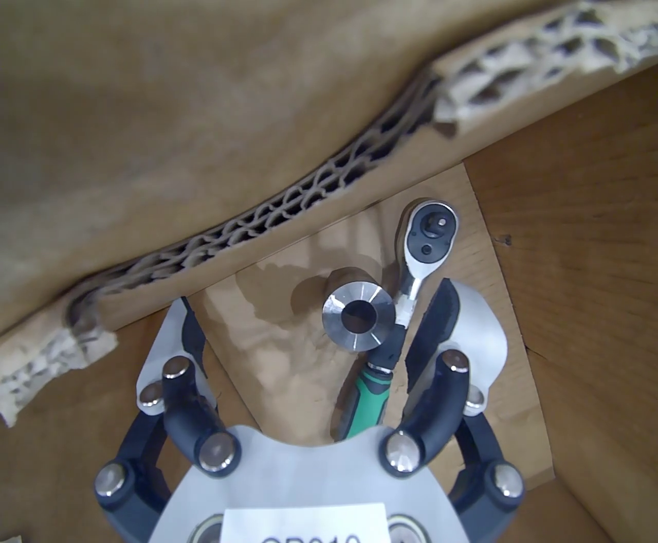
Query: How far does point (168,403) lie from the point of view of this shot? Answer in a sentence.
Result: It's about 7.3 cm away.
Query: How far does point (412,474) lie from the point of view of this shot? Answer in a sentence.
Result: It's about 5.8 cm away.
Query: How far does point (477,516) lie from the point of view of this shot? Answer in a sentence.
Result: It's about 6.1 cm away.
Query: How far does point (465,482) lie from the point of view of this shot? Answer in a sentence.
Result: It's about 7.0 cm away.
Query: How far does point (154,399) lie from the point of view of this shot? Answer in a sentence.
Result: It's about 7.8 cm away.
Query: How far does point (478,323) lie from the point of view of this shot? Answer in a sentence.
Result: It's about 8.3 cm away.
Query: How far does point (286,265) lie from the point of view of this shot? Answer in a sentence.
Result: Point (286,265) sits about 20.5 cm away.
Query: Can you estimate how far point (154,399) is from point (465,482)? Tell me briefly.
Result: approx 9.9 cm
